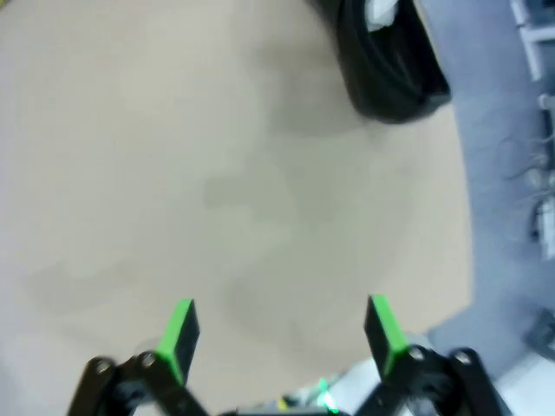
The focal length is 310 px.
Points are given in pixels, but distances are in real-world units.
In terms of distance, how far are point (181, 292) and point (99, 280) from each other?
3.74 inches

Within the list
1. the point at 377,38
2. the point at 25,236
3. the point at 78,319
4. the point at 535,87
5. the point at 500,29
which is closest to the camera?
the point at 377,38

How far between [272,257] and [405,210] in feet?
0.517

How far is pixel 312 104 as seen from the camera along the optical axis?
286 mm

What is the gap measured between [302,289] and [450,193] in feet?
0.691

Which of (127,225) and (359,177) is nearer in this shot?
(127,225)

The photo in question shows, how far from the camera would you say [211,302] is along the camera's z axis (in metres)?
0.330

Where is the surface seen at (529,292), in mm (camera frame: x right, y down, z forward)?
(1843, 572, 1720)

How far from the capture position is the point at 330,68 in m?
0.277

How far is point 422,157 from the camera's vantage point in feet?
1.051

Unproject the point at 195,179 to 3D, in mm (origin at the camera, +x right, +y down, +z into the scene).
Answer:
(-77, -33, 290)

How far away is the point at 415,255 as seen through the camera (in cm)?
35.6

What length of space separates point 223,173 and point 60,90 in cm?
18.9

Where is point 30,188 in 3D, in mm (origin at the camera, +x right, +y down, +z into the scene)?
(-261, -27, 260)

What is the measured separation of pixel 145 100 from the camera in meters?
0.260

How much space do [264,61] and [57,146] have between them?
0.220m

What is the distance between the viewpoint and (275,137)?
0.952 feet

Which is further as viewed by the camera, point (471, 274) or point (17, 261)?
point (471, 274)

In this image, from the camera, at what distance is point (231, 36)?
25.5 centimetres

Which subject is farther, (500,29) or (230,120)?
(500,29)

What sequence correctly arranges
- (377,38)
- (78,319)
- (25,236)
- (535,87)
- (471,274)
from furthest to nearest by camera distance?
(535,87), (471,274), (78,319), (25,236), (377,38)

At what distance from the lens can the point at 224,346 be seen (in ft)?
1.147

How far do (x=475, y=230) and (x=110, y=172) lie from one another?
1690mm
